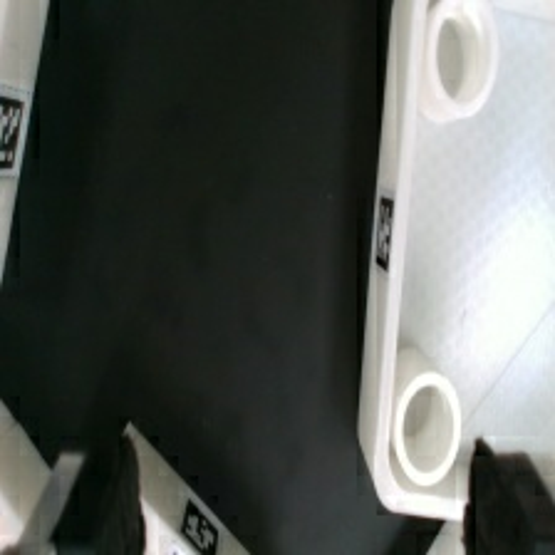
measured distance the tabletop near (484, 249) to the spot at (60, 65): 0.229 m
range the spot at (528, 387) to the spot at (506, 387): 0.013 m
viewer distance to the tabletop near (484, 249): 0.217 m
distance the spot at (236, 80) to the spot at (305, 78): 0.036 m
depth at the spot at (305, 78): 0.204 m
